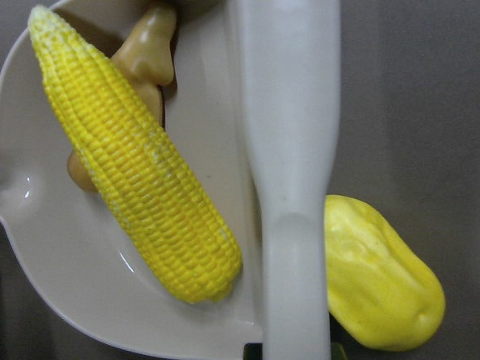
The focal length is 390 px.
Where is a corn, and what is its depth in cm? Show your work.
Location: (149, 188)
Endpoints: (32, 12), (222, 297)
Size in the image = √((222 − 32)² + (297 − 12)²) = 343 px
Physical size ≈ 20.0 cm
Distance from the camera = focal length × physical size ÷ size in the image = 390 × 20.0 ÷ 343 = 22.7 cm
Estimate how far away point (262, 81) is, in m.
0.102
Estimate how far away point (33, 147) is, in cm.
26.3
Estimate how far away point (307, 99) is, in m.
0.102
